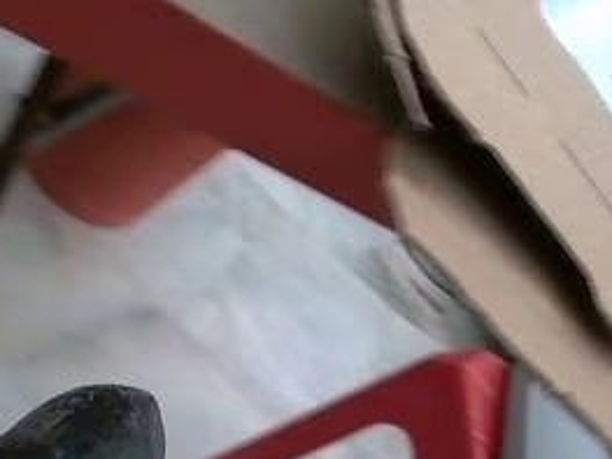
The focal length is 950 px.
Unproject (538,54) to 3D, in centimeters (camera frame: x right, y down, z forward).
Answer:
(4.8, -3.6, 19.7)

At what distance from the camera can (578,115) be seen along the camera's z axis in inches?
7.87

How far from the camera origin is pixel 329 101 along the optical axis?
0.15 meters

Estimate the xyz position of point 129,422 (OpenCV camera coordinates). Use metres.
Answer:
(-0.017, 0.018, 0.088)

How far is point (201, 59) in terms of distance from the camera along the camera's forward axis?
0.481ft

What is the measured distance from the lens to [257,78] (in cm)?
14.9

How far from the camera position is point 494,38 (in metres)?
0.18

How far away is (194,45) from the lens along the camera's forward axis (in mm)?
144

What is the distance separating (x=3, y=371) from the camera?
94.1 centimetres

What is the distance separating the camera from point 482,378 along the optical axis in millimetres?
721

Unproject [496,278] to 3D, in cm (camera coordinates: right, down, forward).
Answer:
(3.0, 0.8, 14.7)

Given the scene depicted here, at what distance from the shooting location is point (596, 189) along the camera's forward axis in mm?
186
